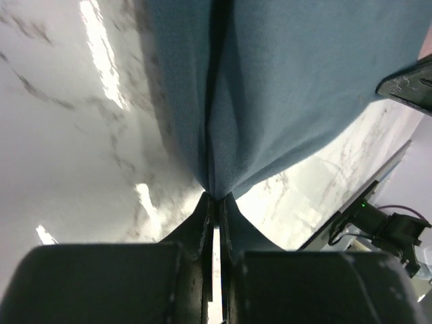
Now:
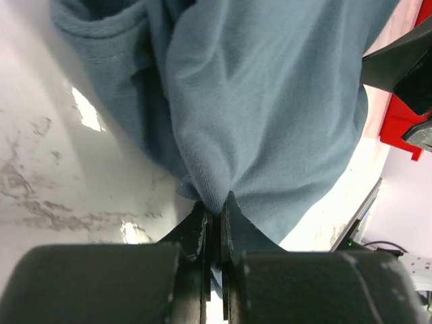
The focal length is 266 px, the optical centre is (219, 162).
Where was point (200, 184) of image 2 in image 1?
moved
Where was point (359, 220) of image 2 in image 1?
[377, 181]
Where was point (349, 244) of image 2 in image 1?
[363, 205]
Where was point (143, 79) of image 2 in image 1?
moved
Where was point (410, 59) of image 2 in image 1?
out of view
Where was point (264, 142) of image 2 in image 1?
out of view
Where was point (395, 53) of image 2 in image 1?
out of view
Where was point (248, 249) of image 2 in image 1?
on the gripper
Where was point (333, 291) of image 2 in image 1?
on the gripper
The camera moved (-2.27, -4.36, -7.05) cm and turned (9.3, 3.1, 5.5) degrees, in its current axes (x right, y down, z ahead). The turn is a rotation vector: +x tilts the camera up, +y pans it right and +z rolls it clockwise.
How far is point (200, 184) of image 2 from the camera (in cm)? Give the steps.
Match in image 1: it moved, so can't triangulate
Depth ≈ 11.2 cm
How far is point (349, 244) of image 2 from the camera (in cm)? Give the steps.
Match in image 1: (363, 205)
Lens distortion: small
With the camera's turn undone = (363, 205) rotated by (-9.3, -3.1, -5.5) degrees = (355, 235)
Disparity in y = 235 - 244 = -9 px, too small to triangulate
Depth ≈ 66.9 cm
